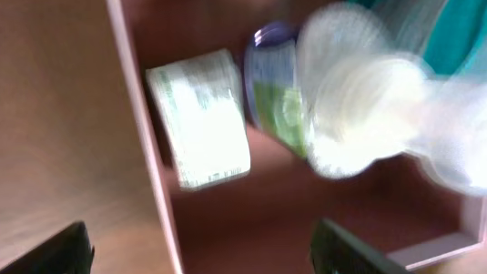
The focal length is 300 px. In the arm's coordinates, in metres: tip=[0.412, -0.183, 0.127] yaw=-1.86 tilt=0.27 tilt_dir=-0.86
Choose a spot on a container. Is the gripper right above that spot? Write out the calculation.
Container: pixel (189, 11)
Going straight down, the gripper lands at: (177, 135)
Error right in the image: about 0.010 m
Error up in the image: about 0.090 m
Image right, in the arm's axes = (cos(yaw), sin(yaw)) = (cos(-1.86), sin(-1.86)) = (-0.285, -0.958)
Image up, in the arm's axes = (-sin(yaw), cos(yaw)) = (0.958, -0.285)
Move = error right * image right + error up * image up = 0.010 * (-0.285, -0.958) + 0.090 * (0.958, -0.285) = (0.083, -0.035) m
Target = tip + move = (0.412, -0.183) + (0.083, -0.035) = (0.495, -0.218) m
Length of the move = sqrt(0.083^2 + (-0.035)^2) = 0.090 m
Lined up (within 0.02 m)? 0.090 >= 0.02, so no
